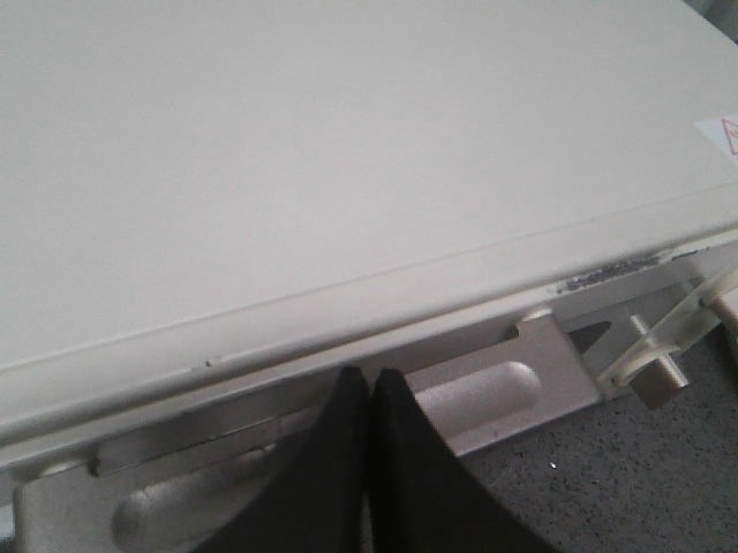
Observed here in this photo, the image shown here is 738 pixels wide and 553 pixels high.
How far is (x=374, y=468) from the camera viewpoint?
9.3 cm

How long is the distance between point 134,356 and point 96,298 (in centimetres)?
1.6

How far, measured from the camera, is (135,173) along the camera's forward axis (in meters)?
0.14

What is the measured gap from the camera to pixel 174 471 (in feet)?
0.38

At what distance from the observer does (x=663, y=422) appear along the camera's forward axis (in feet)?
1.08

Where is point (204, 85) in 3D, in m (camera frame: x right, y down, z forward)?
(-0.047, -0.047, 0.163)

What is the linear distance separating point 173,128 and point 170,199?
1.01 inches

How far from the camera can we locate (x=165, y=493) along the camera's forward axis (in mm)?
112

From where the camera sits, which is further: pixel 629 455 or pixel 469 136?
pixel 629 455

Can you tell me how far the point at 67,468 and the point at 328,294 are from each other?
0.202 feet

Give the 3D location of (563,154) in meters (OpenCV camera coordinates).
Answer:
(0.057, -0.028, 0.166)

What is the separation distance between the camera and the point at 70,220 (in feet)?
0.42

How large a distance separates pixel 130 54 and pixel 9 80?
3.2 cm

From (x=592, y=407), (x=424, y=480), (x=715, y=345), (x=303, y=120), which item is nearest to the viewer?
(x=424, y=480)

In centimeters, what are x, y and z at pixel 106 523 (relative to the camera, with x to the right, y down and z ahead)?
(-4.9, 5.1, 10.7)

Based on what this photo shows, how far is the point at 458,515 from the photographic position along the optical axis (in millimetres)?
65

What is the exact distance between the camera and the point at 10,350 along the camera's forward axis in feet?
0.35

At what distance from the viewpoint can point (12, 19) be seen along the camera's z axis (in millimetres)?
169

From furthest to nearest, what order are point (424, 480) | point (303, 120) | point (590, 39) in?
point (590, 39), point (303, 120), point (424, 480)

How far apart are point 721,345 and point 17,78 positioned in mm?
401

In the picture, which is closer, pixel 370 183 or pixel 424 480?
pixel 424 480

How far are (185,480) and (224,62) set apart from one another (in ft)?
0.39

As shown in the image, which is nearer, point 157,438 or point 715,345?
point 157,438
